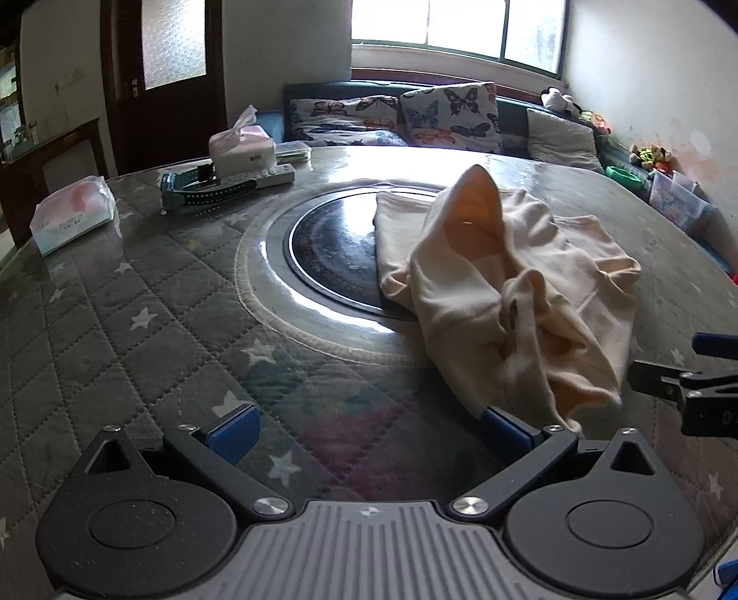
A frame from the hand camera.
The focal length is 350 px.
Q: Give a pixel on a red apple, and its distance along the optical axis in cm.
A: I can't tell, because I don't see any red apple.
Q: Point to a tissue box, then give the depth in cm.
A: [240, 148], 38.3 cm
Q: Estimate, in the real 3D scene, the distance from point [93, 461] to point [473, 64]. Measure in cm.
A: 307.4 cm
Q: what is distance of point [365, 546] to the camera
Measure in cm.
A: It's roughly 5.0 cm from the lens.
